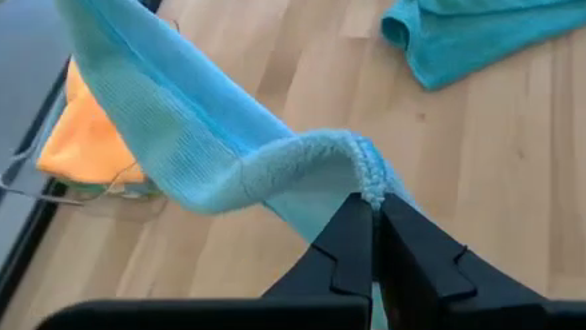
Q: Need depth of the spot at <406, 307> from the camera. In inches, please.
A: 3.1 inches
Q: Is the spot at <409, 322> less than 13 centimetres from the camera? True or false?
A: true
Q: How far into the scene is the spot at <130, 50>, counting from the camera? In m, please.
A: 0.192 metres
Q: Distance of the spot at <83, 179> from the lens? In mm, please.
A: 566 millimetres
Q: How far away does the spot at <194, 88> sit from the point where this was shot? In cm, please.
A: 18.6 centimetres
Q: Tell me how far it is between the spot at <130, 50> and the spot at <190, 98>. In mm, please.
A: 36 millimetres
